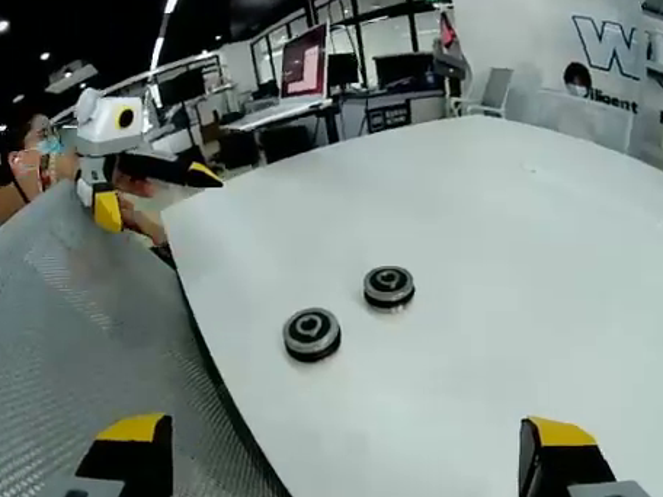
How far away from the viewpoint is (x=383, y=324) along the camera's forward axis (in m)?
0.215

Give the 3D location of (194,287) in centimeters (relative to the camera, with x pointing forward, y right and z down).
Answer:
(29.7, -14.3, 3.8)

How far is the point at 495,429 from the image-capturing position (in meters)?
0.133

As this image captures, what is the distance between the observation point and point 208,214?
1.468 feet

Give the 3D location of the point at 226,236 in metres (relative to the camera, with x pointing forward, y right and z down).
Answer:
(0.373, -0.133, -0.016)

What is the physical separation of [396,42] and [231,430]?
3509mm

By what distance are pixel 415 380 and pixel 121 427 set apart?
162 millimetres

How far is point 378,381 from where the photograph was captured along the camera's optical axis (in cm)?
17.8

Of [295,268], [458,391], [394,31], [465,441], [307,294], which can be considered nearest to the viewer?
[465,441]

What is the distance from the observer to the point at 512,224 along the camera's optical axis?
0.286m

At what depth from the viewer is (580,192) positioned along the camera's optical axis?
0.319 m

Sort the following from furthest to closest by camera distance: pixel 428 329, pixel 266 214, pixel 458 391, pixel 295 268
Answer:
pixel 266 214
pixel 295 268
pixel 428 329
pixel 458 391

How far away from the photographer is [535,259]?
0.778ft

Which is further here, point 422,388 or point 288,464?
point 422,388

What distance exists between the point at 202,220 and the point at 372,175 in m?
0.261

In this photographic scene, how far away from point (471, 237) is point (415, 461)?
0.215 meters

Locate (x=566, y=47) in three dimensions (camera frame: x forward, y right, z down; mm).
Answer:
(1134, 1373, -1254)

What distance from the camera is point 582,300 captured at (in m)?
0.187

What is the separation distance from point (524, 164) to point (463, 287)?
31.6 cm

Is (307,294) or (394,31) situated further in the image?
(394,31)

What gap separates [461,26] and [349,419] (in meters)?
2.654

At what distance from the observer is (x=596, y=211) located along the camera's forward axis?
0.916 feet

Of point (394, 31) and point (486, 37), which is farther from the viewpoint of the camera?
point (394, 31)
